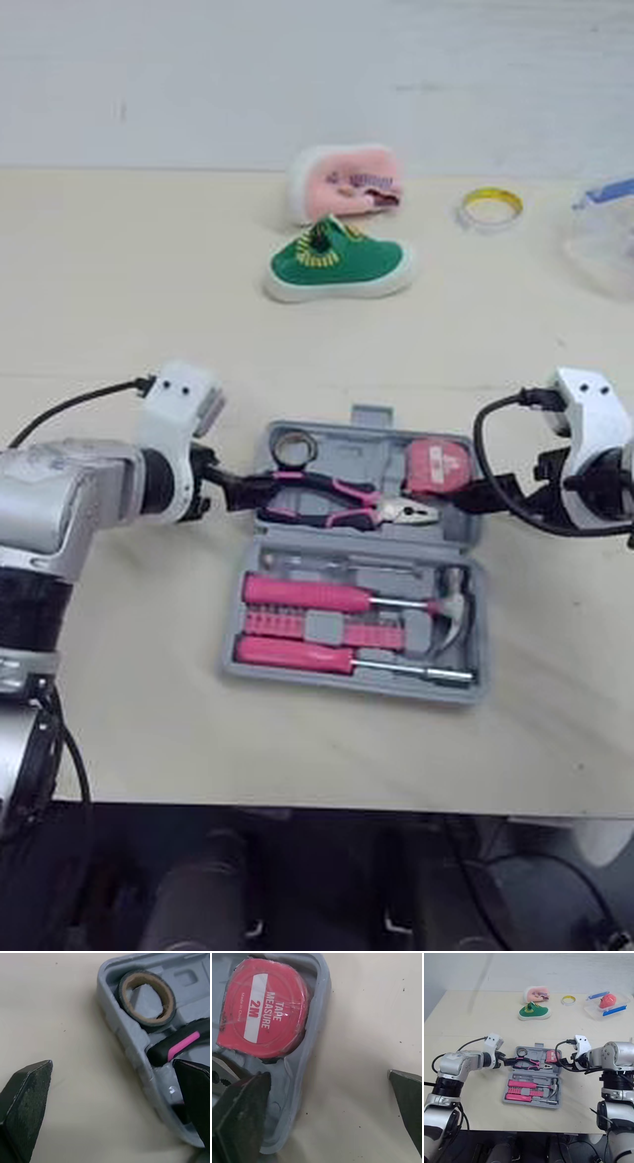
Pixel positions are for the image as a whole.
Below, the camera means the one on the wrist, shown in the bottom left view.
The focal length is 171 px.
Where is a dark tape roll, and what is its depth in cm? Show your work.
Pixel: (146, 997)
Edges: (124, 975), (170, 1021)
Size in pixels = √((170 - 124)² + (1021 - 975)²) = 65 px
True size ≈ 4.1 cm
Distance from the camera = focal length × true size / size in pixels = 171 × 4.1 / 65 = 10.8 cm
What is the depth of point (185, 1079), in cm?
8.4
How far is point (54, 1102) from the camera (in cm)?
9.3
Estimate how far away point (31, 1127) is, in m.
0.069
